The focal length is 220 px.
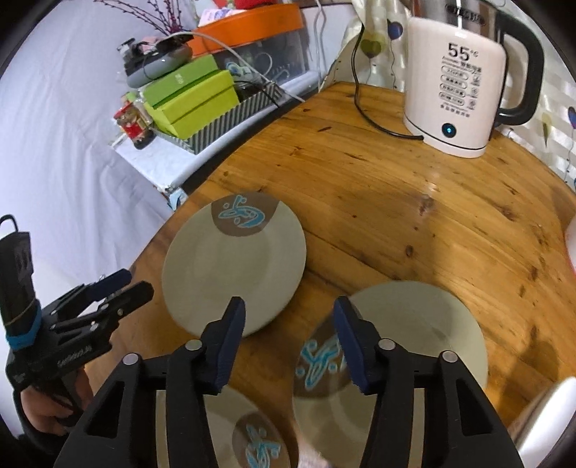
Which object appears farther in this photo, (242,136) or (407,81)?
(242,136)

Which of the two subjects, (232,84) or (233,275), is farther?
(232,84)

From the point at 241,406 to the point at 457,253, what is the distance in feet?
0.749

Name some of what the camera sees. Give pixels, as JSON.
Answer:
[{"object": "white bowl", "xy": [554, 406]}, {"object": "white electric kettle", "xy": [458, 90]}]

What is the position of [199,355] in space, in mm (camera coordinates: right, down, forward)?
(-33, 41, 70)

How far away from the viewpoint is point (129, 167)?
2.554 feet

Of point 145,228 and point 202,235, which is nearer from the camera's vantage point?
point 202,235

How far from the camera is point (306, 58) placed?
43.4cm

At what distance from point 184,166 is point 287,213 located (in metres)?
0.249

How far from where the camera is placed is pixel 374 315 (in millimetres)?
146

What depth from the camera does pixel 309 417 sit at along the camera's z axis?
11.7cm

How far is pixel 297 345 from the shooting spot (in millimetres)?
162

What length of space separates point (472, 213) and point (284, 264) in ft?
0.687

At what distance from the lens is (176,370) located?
0.060 m

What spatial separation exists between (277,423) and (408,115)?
393mm

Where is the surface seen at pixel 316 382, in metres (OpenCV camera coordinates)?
(0.020, 0.096, 0.131)

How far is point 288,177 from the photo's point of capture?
0.255 meters

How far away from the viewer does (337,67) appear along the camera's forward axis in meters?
0.329
